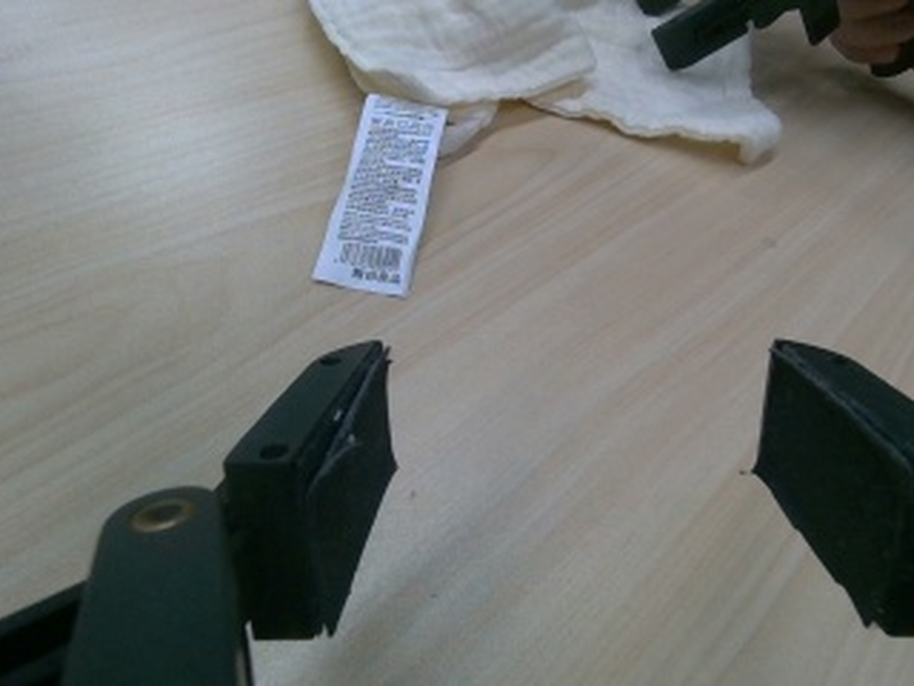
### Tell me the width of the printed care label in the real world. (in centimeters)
Approx. 2.9 centimeters

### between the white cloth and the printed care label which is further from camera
The white cloth

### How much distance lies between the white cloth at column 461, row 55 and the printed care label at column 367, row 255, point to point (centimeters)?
Approx. 10.9 centimeters

